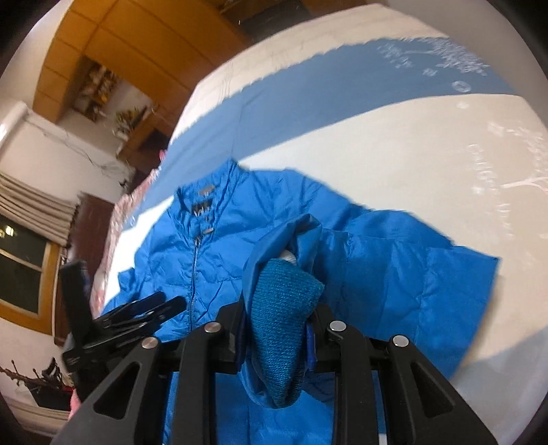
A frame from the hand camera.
**What distance separates the spot at <220, 123> from the camera?**
The depth is 46 cm.

**What distance separates the spot at <225, 350> from the camera?**
The depth is 7 cm.

**What distance separates the spot at <377, 116> from the camera?**
The depth is 23 cm.

**What distance separates the spot at <227, 358> from the camera?**
The depth is 6 cm.

**What distance separates the spot at <436, 135> from the camera?**
The depth is 17 cm.

